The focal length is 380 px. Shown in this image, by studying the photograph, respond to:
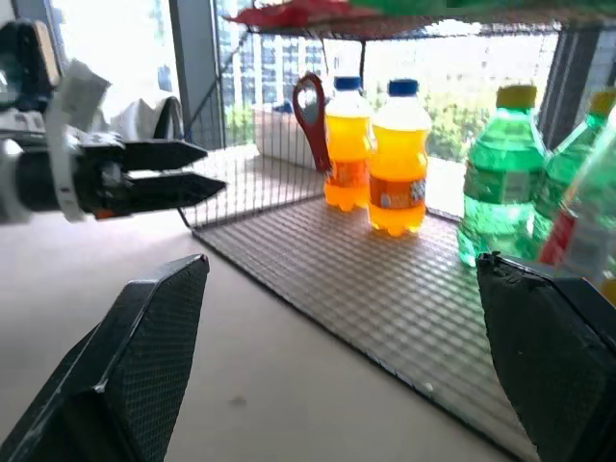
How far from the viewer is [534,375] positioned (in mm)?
73

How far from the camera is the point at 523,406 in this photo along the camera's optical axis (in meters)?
0.08

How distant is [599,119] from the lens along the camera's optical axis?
26.2 centimetres

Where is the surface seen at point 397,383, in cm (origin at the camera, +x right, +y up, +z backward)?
(5.7, -9.5, -23.2)

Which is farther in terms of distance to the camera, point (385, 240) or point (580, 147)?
point (385, 240)

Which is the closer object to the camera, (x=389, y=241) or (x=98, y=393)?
(x=98, y=393)

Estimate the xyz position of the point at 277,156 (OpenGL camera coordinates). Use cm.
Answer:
(-4.9, 14.0, -72.4)

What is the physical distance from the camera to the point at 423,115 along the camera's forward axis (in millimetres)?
383

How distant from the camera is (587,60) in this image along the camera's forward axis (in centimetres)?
72.6

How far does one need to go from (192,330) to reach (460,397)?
19.1cm

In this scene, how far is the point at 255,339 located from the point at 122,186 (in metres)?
0.15

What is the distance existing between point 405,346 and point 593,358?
21.1 centimetres

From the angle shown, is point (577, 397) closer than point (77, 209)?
Yes

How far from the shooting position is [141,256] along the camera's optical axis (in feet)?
1.20

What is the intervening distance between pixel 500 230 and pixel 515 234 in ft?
0.04

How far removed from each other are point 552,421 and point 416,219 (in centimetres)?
36.3

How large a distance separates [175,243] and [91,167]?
132 mm

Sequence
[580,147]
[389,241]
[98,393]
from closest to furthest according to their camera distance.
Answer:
[98,393], [580,147], [389,241]

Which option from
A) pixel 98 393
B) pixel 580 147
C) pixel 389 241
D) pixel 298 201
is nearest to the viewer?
pixel 98 393

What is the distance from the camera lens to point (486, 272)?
0.09 meters

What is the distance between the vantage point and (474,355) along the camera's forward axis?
25.1cm

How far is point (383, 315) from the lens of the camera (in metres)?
0.29

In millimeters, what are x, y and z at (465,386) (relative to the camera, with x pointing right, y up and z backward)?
(98, -95, -227)
